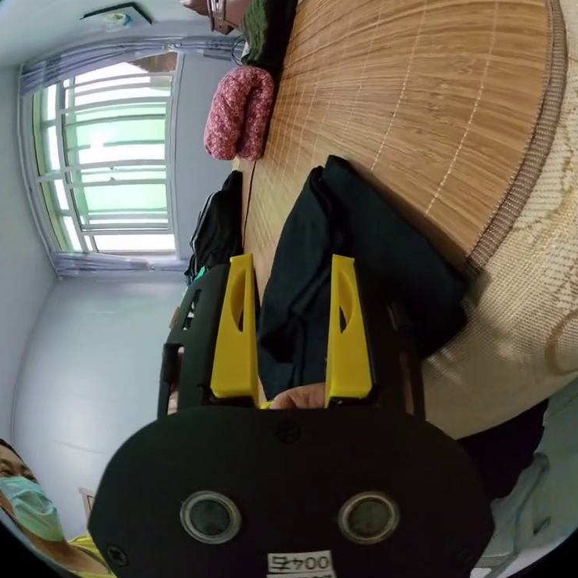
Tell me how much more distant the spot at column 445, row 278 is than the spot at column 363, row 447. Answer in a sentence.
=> My estimate is 6.8cm.
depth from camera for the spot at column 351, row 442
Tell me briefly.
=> Estimated at 4.6cm.
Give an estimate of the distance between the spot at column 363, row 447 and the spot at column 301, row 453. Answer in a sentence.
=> They're about 1.5cm apart.
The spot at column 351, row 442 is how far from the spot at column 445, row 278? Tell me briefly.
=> About 11.2cm apart.
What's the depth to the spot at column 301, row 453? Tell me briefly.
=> Somewhere near 4.4cm.
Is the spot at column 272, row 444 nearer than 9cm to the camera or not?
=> yes
